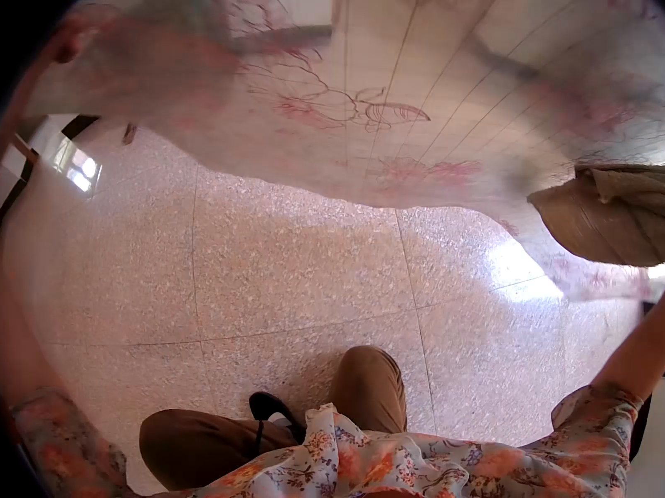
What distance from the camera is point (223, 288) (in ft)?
2.109

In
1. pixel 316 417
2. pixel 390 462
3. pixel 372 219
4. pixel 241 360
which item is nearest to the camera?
pixel 390 462

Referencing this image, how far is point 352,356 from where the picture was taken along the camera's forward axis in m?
0.517

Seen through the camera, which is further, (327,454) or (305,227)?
(305,227)

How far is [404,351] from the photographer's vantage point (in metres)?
0.613

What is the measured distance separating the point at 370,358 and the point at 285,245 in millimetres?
360

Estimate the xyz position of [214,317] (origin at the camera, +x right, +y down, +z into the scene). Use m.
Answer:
(-0.325, 0.178, 0.622)

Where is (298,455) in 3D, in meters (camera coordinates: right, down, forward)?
(-0.036, 0.172, 0.162)

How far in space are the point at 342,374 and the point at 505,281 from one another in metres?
0.586

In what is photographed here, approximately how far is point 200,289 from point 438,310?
0.661 meters

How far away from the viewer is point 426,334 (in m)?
0.625

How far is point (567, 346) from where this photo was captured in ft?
2.023

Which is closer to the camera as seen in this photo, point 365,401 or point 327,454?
point 327,454

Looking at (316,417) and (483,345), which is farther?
(483,345)

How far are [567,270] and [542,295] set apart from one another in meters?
0.286

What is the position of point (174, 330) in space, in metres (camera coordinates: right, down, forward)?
(-0.466, 0.222, 0.610)

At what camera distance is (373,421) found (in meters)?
0.412

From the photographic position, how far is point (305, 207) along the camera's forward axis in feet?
2.323

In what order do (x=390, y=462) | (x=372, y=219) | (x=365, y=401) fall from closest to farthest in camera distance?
(x=390, y=462), (x=365, y=401), (x=372, y=219)

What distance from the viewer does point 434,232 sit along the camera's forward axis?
2.306 ft

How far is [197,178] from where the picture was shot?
730 millimetres

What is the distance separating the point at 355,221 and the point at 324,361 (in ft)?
1.261

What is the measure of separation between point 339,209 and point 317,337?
13.69 inches
